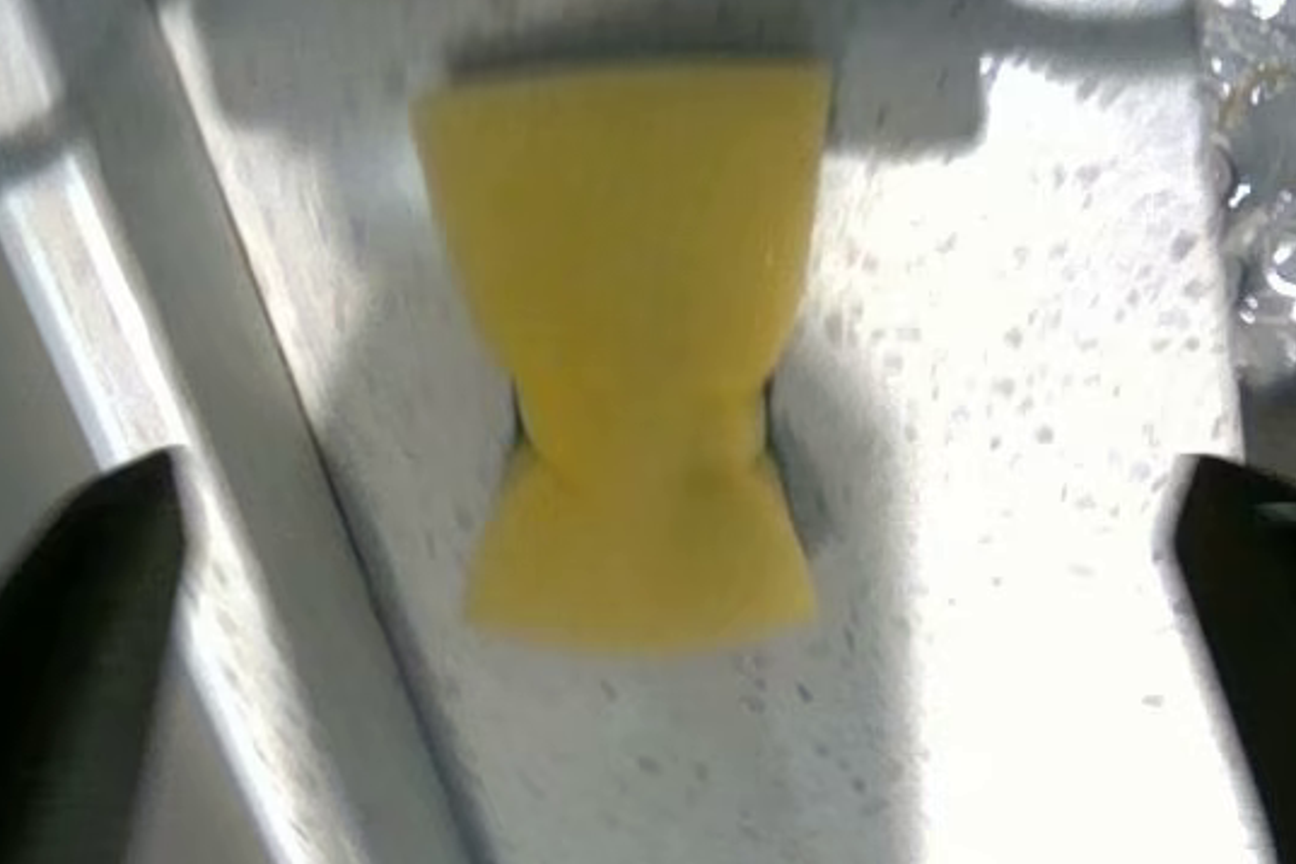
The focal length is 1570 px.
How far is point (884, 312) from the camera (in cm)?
25.2
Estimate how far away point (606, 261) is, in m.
0.22
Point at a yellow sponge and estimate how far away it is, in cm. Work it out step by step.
Position in the image: (621, 174)
Endpoints: (621, 66), (621, 648)
Size in pixels = 648 - 66 = 582 px
True size ≈ 8.9 cm
Depth = focal length × true size / size in pixels = 1570 × 8.9 / 582 = 24.0 cm
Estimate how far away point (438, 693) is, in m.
0.29
